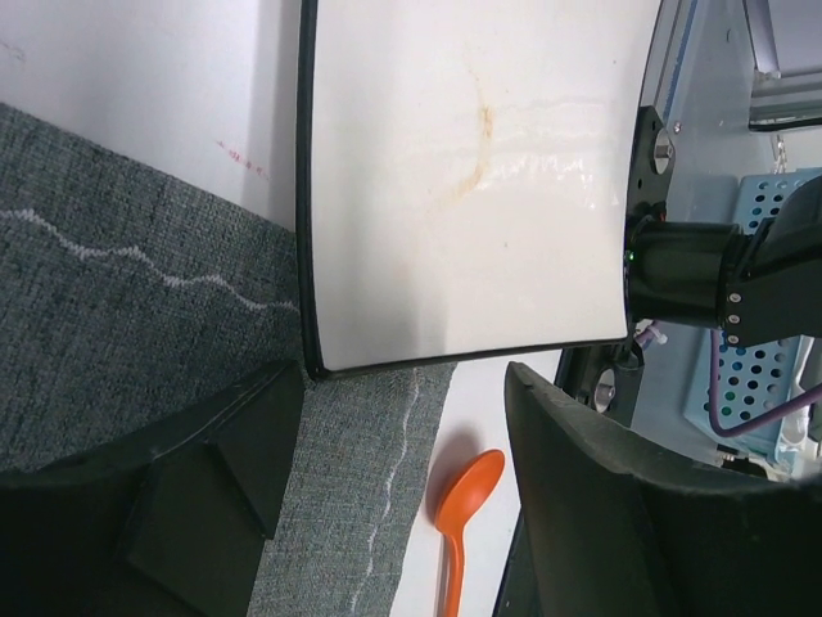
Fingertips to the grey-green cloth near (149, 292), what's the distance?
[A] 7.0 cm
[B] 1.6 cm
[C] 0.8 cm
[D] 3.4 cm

A

